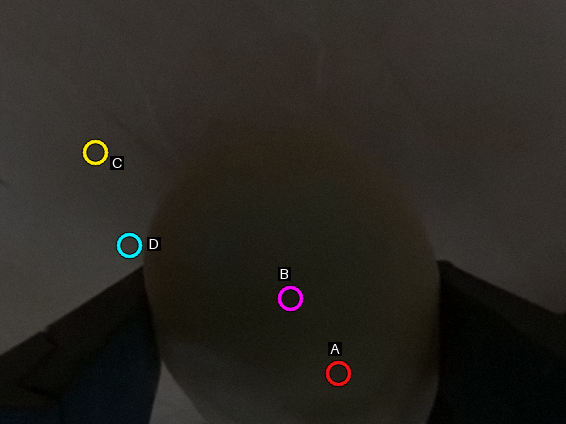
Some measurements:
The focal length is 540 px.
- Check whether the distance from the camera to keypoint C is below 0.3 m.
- yes
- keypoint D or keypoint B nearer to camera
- keypoint B
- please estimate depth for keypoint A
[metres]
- ~0.087 m
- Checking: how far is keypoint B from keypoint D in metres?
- ~0.052 m
